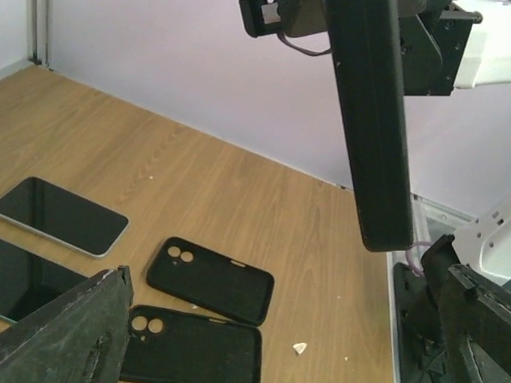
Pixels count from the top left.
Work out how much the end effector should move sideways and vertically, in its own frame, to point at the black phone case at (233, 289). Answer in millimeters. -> Left by 58 millimeters, down by 293 millimeters.
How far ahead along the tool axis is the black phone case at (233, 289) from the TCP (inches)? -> About 11.6 inches.
